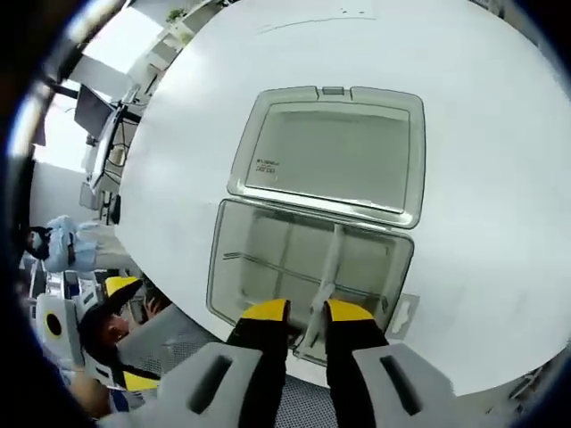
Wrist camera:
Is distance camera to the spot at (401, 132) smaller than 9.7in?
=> yep
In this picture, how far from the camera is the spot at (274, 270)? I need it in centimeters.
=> approx. 18.8cm
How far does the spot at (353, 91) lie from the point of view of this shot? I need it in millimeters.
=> approx. 137mm
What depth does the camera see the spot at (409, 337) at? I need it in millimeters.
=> approx. 134mm
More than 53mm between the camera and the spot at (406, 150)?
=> yep
